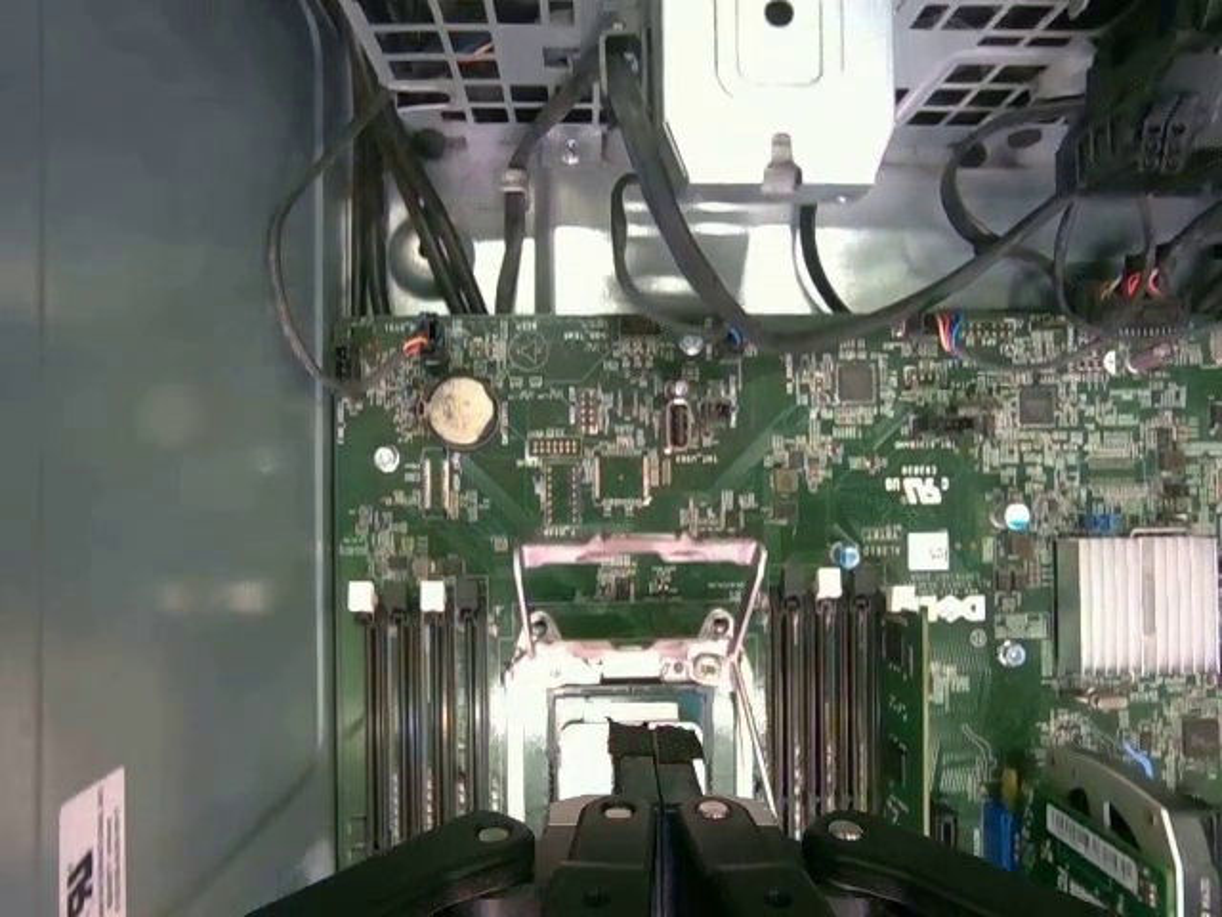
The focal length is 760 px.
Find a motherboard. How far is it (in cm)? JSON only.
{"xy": [892, 568], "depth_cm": 23.8}
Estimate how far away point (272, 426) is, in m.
0.196
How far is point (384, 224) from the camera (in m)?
0.252
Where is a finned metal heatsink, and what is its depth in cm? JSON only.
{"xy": [1135, 597], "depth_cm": 23.0}
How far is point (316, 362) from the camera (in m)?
0.204
